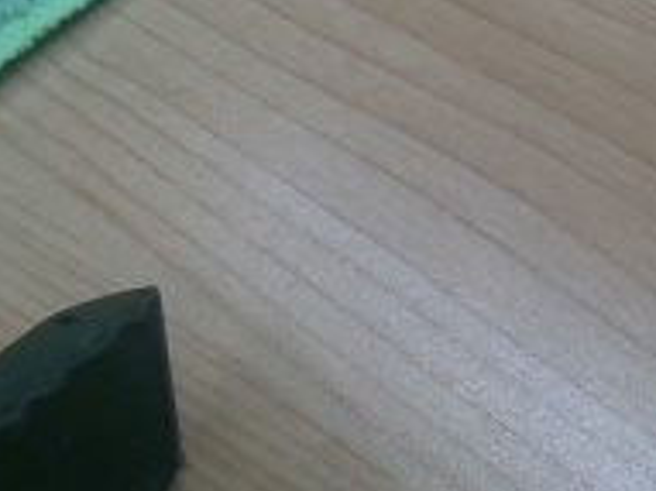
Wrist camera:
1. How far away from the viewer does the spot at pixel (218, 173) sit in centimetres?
12.1
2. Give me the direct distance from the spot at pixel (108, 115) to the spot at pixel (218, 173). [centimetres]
2.3
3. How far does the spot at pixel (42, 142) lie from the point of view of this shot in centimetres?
13.0
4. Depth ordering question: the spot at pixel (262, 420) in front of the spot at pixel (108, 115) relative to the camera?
yes
